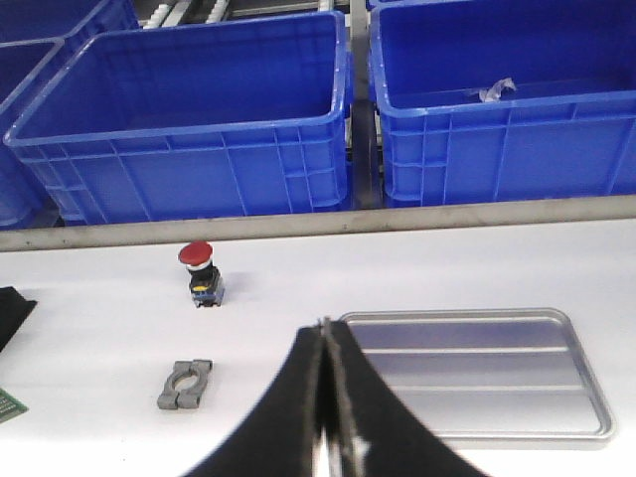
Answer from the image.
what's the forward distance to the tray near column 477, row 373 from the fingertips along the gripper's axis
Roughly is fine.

roughly 29 centimeters

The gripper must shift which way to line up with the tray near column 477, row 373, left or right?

right

